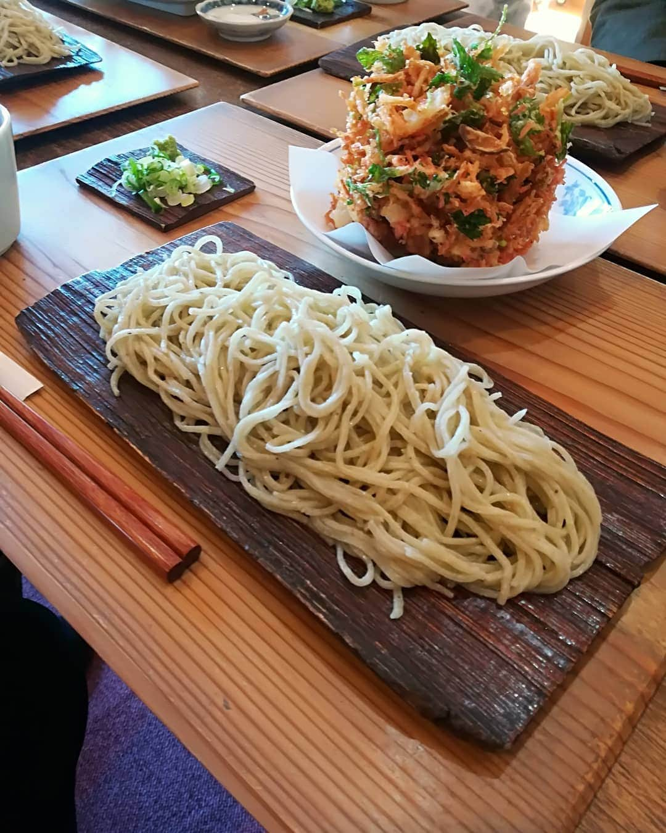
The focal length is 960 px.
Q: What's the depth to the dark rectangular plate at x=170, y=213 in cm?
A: 60.2
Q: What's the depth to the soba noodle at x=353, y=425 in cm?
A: 44.1
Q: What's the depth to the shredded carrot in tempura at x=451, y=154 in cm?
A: 51.0
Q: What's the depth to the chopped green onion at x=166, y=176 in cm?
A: 60.7
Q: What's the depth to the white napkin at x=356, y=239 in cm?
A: 55.8
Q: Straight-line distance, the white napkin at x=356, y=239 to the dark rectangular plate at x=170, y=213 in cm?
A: 12.6
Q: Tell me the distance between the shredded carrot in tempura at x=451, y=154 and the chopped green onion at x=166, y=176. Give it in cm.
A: 19.4
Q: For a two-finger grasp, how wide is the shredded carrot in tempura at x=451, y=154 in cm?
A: 12.1
